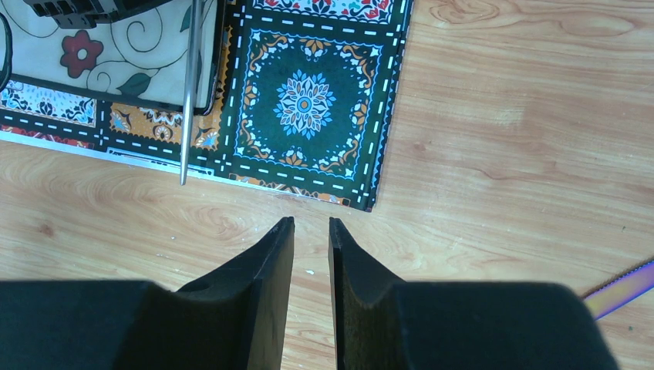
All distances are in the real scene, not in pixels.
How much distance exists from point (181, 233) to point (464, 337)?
31.4 cm

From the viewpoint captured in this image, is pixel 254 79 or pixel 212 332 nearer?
pixel 212 332

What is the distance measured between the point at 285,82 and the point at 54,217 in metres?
0.275

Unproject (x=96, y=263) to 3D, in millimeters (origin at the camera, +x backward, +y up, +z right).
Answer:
(-331, -81, -229)

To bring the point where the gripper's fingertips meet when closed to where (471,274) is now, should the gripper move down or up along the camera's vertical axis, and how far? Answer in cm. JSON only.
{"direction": "down", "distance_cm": 5.5}

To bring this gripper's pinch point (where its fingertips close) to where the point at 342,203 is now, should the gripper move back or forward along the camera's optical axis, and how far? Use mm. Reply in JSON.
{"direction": "forward", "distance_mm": 115}

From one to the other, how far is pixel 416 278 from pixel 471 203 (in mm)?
76

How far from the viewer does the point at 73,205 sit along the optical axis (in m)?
0.322

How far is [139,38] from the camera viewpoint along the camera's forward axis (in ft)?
0.869

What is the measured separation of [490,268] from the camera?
0.863 ft

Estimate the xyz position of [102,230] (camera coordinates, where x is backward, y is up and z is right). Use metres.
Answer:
(-0.322, -0.046, -0.217)

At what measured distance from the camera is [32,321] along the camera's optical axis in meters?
0.031

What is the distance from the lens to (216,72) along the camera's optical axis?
24.8 centimetres

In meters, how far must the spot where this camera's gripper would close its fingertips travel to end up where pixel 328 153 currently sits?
0.121

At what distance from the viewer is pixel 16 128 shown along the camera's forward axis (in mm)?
312

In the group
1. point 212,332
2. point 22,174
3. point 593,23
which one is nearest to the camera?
point 212,332

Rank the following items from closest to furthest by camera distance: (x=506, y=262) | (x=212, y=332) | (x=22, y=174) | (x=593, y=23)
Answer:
(x=212, y=332), (x=593, y=23), (x=506, y=262), (x=22, y=174)

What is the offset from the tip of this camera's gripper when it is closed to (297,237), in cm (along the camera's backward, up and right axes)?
(-13.8, -2.7, -1.7)

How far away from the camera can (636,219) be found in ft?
0.779

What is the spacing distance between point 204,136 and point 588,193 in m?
0.300

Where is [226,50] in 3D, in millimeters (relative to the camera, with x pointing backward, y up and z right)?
(-263, 105, -78)

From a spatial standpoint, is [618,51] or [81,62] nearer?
[618,51]

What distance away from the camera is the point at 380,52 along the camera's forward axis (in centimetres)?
23.8

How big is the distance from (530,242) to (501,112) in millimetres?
102

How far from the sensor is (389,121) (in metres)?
0.249

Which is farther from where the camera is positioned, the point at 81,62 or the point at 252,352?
the point at 81,62

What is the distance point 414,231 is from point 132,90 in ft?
0.837
